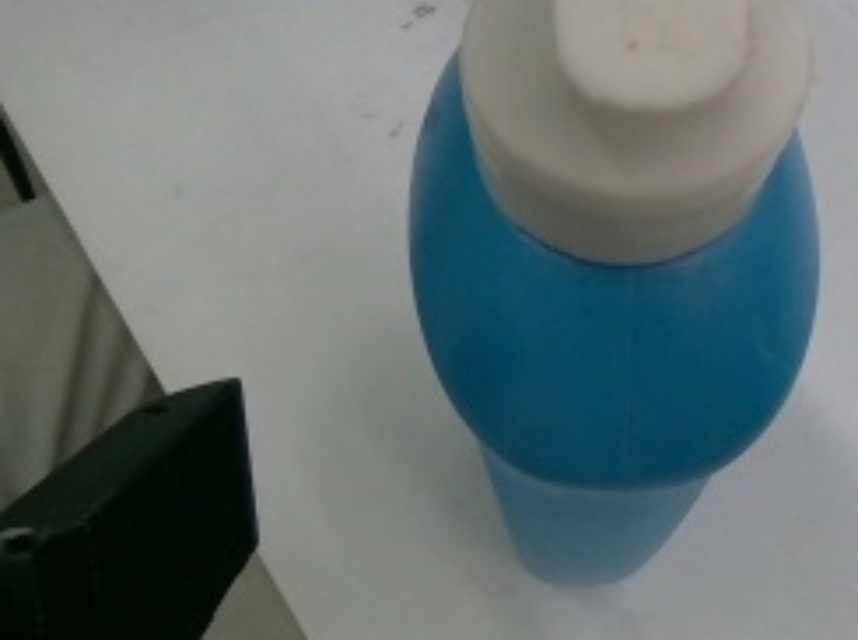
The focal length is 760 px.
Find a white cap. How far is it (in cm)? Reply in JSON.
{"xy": [635, 57], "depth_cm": 5.8}
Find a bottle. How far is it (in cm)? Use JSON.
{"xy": [614, 236], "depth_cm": 7.2}
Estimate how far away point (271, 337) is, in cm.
26.8
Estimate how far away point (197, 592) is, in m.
0.084
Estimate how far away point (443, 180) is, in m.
0.090
